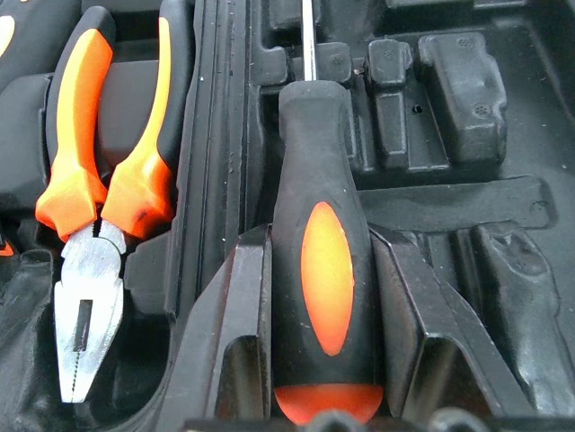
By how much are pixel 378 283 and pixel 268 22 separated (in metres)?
0.114

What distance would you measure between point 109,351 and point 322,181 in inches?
2.95

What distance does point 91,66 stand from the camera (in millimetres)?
135

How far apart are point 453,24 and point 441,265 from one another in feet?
0.333

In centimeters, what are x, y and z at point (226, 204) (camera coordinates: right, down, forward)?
(-1.8, -0.3, 10.3)

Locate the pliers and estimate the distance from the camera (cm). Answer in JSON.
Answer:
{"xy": [100, 207], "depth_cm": 11.5}

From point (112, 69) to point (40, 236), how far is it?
0.229ft

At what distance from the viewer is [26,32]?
13.9 centimetres

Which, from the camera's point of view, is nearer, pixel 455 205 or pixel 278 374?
pixel 278 374

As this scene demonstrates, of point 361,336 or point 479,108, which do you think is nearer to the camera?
point 361,336

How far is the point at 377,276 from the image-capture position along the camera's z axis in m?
0.078

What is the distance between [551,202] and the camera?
0.115m

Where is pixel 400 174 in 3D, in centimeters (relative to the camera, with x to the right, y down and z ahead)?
(3.7, -1.4, 11.7)

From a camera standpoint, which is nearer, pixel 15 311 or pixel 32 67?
pixel 15 311

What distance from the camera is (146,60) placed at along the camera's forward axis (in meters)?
0.139

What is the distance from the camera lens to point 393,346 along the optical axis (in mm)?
68

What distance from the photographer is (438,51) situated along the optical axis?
0.399ft

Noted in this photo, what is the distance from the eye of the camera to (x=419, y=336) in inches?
2.30
